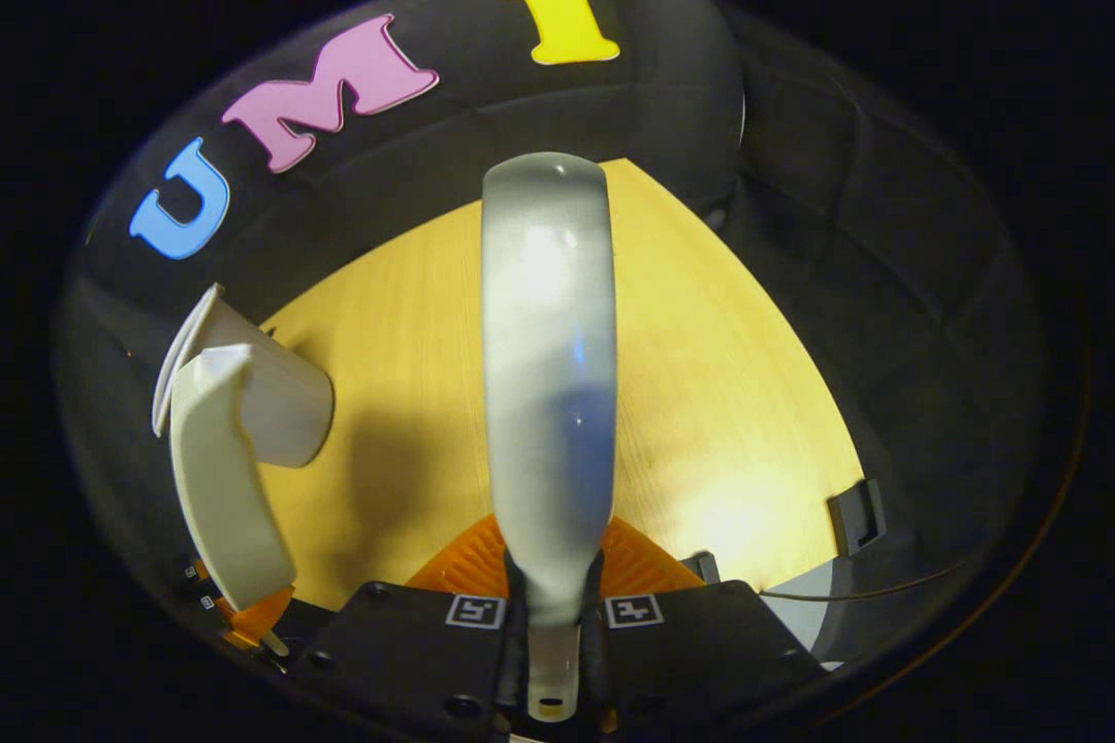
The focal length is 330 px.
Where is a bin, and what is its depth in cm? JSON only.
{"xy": [286, 402], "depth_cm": 31.6}
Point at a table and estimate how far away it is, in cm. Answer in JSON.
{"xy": [709, 413], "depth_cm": 27.9}
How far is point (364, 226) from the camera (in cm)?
52.3
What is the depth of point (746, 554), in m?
0.208
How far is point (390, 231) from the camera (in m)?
0.561
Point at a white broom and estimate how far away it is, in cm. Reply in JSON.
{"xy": [548, 361], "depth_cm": 8.6}
